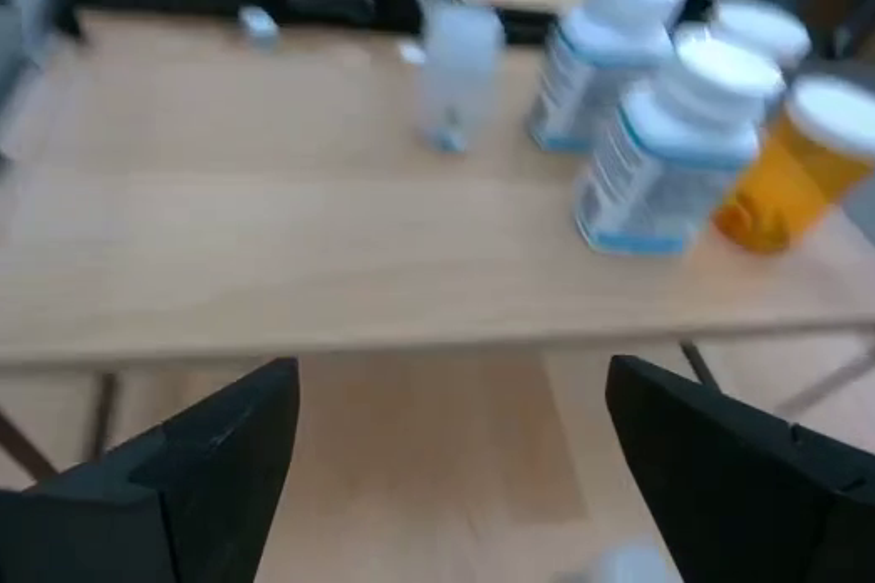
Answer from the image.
Would turning the camera right reduce the error in centring the round white cap at (838, 113)?
Yes.
If you packed items into a bag while scanning the picture left to right, would the white bottle at (678, 144) go in after the round white cap at (838, 113)?
No.
